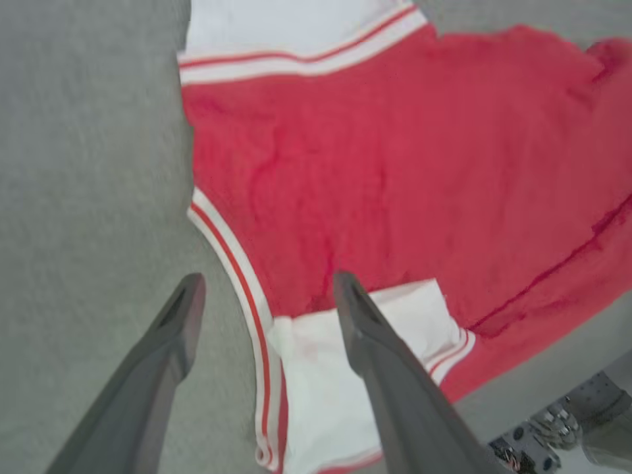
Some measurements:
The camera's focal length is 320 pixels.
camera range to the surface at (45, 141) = 6 in
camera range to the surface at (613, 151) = 12 in
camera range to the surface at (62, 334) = 6 in
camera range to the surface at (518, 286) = 11 in
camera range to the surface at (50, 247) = 6 in
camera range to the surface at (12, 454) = 6 in
